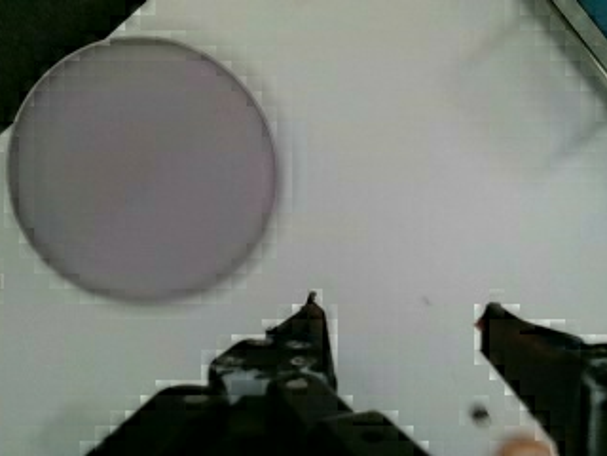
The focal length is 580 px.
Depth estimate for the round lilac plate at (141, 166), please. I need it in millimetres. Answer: Around 498 millimeters
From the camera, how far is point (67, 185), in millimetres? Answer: Around 493 millimeters
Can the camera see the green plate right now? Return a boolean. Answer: False
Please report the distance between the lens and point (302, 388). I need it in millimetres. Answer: Around 110 millimeters
